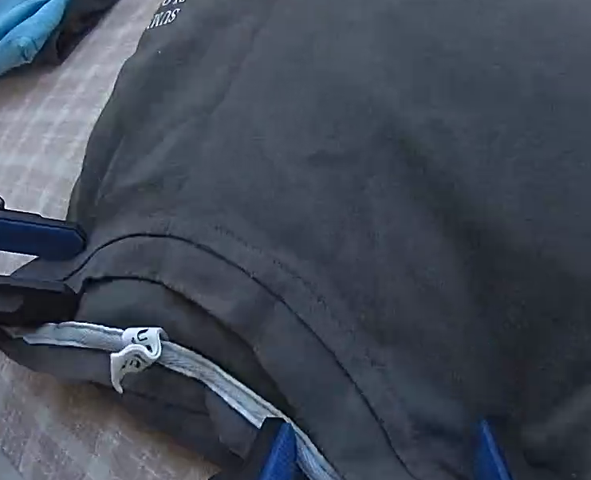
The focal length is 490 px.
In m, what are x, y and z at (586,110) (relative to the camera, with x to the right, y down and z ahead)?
(0.069, -0.034, 0.101)

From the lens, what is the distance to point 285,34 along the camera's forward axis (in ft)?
0.504

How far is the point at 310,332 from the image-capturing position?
0.121 m

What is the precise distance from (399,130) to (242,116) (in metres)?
0.053

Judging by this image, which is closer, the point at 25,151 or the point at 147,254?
the point at 147,254

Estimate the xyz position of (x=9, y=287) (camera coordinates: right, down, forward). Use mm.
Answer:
(-107, 14, 160)

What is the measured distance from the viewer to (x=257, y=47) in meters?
0.159

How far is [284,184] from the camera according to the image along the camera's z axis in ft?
0.446

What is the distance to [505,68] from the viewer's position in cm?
11.3

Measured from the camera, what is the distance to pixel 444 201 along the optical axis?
113 millimetres

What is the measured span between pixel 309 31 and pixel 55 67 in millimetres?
302

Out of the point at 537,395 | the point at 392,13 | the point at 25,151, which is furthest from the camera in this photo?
the point at 25,151

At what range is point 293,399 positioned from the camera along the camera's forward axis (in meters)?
0.117

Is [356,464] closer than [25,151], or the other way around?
[356,464]

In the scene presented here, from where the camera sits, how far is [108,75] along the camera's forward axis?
0.295m

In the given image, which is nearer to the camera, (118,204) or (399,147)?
(399,147)

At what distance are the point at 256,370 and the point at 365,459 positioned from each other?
0.037 metres

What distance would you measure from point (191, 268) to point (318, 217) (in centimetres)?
4.1

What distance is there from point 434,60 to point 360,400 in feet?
0.296

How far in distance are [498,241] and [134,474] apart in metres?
0.158

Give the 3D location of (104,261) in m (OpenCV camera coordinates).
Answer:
(-0.067, 0.006, 0.164)

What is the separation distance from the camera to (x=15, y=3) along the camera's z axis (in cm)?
36.4

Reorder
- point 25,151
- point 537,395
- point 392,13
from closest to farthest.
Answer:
point 537,395 < point 392,13 < point 25,151
